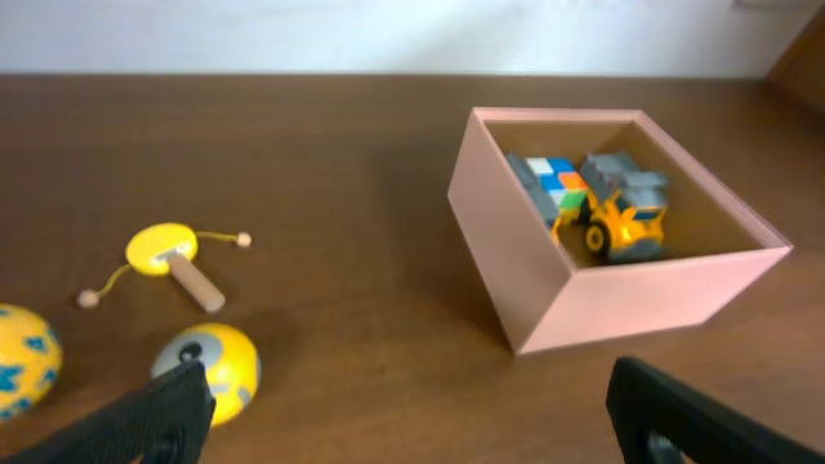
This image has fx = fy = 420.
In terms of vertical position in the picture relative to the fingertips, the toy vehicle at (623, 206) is further up.
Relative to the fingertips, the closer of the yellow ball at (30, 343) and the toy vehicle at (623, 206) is the yellow ball.
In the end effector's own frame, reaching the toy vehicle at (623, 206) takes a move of 7.4 inches to the right, 2.9 inches down and 11.0 inches forward.
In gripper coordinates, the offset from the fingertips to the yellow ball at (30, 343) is 8.1 inches to the left, 3.1 inches down and 4.1 inches forward.
